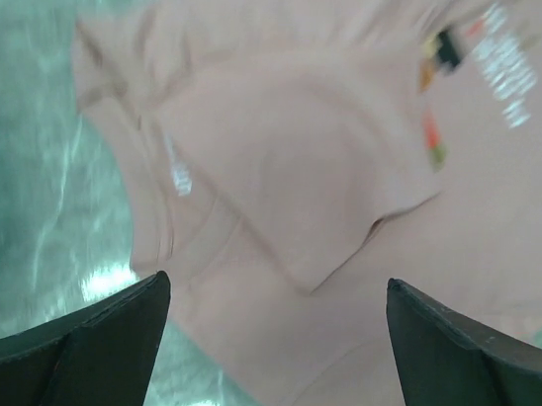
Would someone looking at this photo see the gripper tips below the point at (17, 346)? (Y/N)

N

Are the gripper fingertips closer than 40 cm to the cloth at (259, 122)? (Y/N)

Y

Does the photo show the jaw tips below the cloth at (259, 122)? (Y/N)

Y

